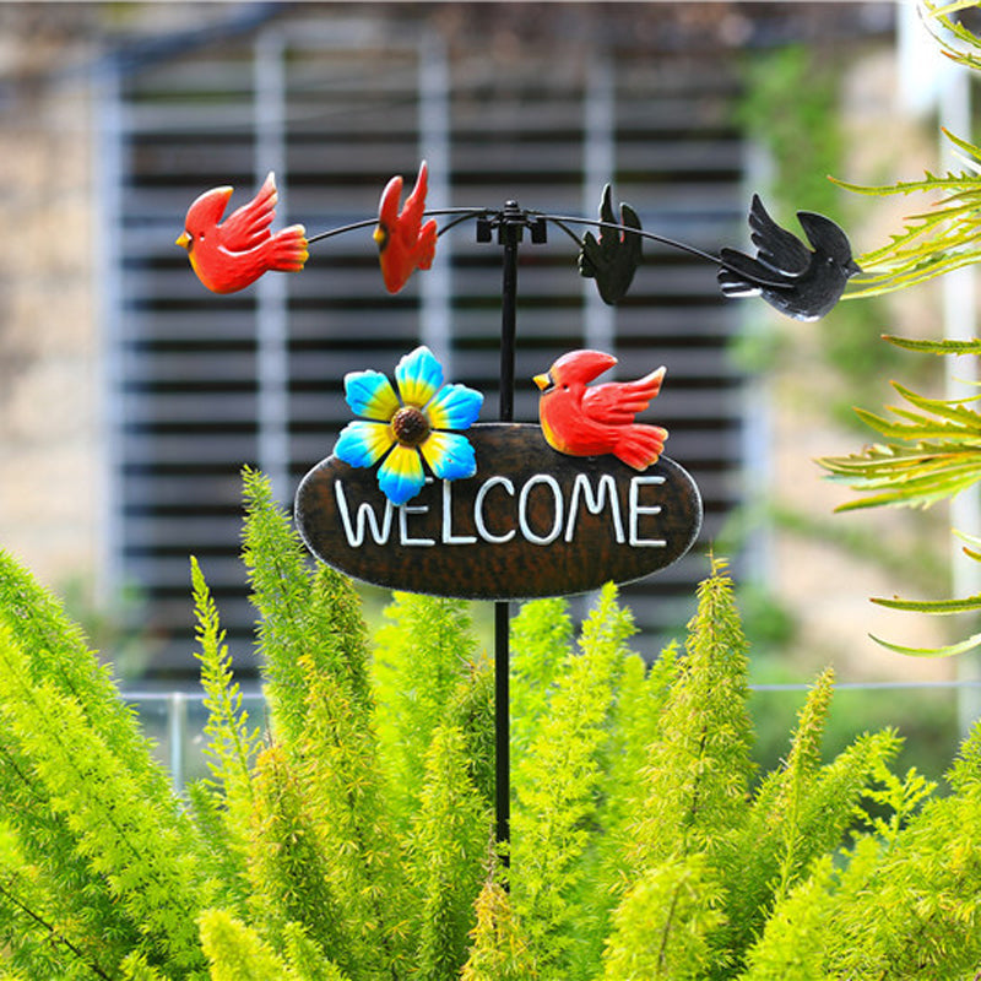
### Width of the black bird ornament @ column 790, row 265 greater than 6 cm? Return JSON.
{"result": true}

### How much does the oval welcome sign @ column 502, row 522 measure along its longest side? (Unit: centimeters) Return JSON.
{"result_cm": 27.2}

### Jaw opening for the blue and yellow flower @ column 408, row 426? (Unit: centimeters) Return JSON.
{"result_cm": 9.8}

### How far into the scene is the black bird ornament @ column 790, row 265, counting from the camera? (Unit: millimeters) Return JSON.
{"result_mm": 1345}

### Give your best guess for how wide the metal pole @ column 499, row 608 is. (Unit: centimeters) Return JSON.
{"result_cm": 1.0}

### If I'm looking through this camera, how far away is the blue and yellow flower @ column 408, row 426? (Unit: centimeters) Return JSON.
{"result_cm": 127.9}

